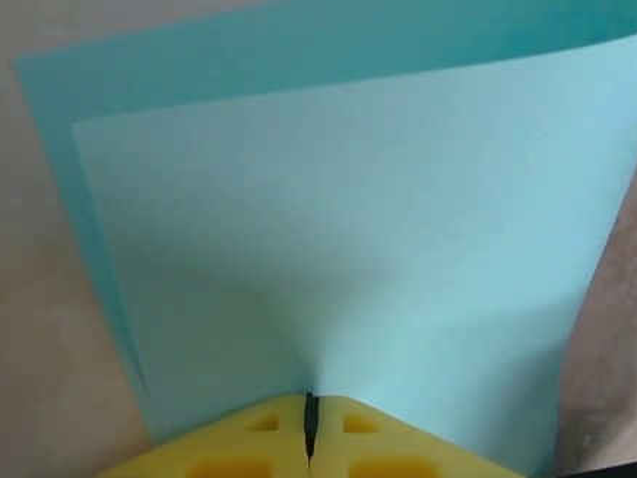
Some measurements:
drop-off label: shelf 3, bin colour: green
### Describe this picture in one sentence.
Yellow gripper fingers are at a folded sheet of light blue-green paper that lies on a brownish surface.

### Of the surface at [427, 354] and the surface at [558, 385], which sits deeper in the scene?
The surface at [558, 385]

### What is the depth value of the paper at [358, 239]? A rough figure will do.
0.09 meters

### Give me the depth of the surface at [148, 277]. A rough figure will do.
0.07 meters

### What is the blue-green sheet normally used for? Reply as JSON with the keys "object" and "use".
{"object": "sheet of paper", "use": "writing, drawing or crafts"}

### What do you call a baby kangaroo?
A joey

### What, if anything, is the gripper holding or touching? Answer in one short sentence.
It seems to be pinching or touching the folded blue-green paper.

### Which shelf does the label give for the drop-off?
Shelf 3

